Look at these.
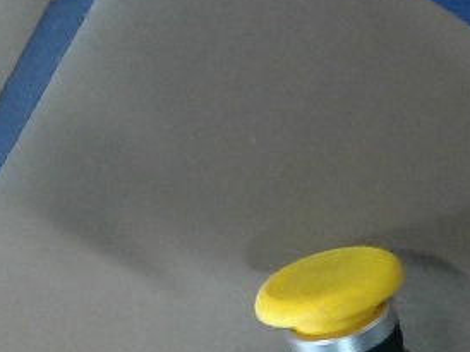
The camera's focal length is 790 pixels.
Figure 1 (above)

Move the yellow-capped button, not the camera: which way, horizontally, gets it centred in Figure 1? Left
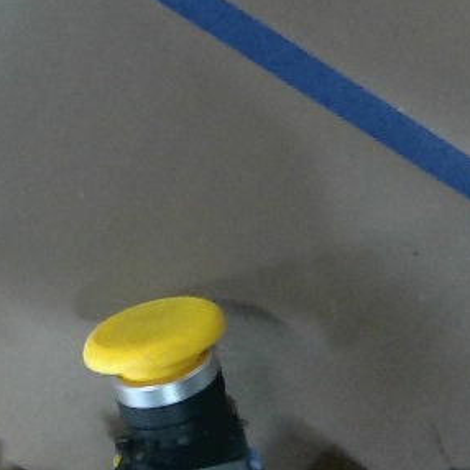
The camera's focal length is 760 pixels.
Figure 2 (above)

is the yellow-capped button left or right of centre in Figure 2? Left
